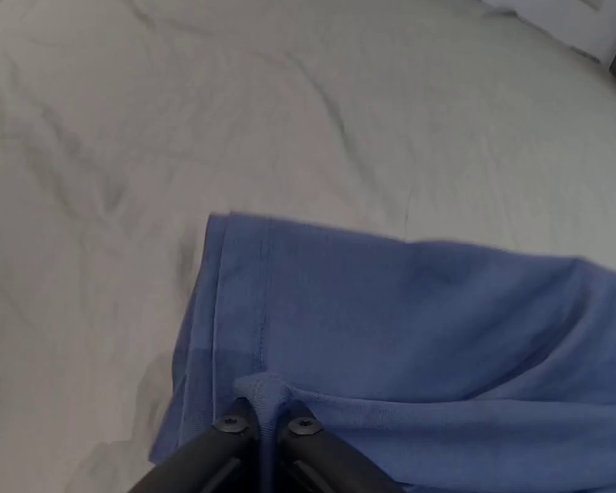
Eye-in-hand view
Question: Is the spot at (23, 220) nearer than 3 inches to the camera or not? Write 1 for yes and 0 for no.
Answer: 0

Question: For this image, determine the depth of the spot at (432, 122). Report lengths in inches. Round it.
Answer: 11

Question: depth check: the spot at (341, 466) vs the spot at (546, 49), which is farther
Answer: spot at (546, 49)

